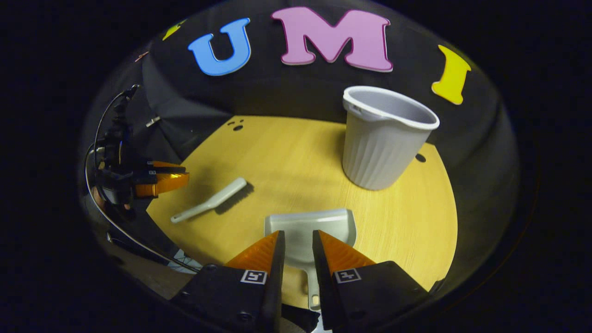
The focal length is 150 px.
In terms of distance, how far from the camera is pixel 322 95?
49.8 cm

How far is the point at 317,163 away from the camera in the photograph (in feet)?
1.454

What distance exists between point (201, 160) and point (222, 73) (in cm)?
44.8

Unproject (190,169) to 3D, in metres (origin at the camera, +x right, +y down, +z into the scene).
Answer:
(-0.437, -0.001, 0.493)

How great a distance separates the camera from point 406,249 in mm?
227

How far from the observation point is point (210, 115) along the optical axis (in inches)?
28.41

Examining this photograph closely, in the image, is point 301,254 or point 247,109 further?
point 247,109

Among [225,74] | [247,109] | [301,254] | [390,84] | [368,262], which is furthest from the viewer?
[247,109]

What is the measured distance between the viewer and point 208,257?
260mm

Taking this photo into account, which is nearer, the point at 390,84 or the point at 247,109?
the point at 390,84

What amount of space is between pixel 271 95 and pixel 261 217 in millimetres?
547

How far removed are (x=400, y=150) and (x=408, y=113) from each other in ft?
0.635

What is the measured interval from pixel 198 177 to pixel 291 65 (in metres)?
0.564

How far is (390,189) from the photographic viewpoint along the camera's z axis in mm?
347

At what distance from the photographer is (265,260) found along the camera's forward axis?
0.089m

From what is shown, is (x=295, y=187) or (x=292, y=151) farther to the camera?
(x=292, y=151)

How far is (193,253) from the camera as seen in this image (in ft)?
0.861

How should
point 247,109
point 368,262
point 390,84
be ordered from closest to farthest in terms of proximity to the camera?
1. point 368,262
2. point 390,84
3. point 247,109

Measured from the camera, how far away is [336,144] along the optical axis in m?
0.495

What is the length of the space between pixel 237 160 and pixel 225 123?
41.6 cm

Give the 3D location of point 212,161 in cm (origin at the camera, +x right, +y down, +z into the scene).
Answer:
(-33.1, -3.8, 51.0)

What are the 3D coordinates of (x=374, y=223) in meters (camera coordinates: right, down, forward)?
(0.185, 0.144, 0.295)

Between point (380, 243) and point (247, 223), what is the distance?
326 millimetres
